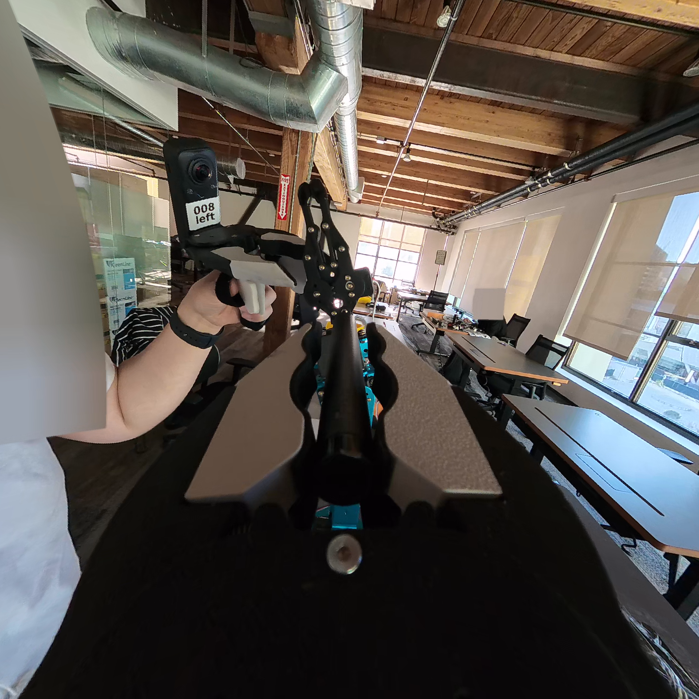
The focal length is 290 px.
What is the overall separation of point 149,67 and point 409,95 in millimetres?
2768

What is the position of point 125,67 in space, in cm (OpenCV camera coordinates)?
(-181.4, -228.0, 237.5)

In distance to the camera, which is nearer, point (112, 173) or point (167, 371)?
point (167, 371)

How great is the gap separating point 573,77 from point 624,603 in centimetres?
398.3

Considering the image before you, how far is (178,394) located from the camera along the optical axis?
1.334 ft

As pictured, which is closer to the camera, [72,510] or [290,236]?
[290,236]

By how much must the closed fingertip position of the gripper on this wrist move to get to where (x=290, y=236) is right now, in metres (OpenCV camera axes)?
(-0.061, -0.107, 0.159)

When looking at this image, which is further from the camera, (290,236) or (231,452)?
(290,236)

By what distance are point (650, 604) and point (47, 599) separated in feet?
2.426

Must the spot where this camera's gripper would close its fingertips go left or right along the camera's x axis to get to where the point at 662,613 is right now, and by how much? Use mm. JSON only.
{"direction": "right", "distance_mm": 442}

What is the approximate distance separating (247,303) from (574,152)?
5165 millimetres

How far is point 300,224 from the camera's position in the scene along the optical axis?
11.139 feet

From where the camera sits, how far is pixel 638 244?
361.1 cm

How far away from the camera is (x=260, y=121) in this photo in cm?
468.8

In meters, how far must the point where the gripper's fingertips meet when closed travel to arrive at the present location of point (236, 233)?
0.224

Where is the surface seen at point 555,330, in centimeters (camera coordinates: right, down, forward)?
(325.8, -30.9, 464.9)

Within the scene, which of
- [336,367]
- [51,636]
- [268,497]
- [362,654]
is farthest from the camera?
[51,636]

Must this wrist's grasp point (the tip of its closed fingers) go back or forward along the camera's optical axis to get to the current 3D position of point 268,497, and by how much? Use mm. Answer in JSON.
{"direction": "back", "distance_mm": 87}

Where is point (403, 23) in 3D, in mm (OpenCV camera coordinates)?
(482, -2887, 2597)

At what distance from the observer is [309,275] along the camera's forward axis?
0.218 metres

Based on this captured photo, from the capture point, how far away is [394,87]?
3550 mm

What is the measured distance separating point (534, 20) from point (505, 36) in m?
0.254

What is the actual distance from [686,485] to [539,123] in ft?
13.656

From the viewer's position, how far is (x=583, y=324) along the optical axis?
4.224m

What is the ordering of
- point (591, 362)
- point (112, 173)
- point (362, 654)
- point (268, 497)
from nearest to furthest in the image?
point (362, 654) < point (268, 497) < point (112, 173) < point (591, 362)

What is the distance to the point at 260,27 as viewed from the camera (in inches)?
81.24

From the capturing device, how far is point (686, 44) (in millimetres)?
2319
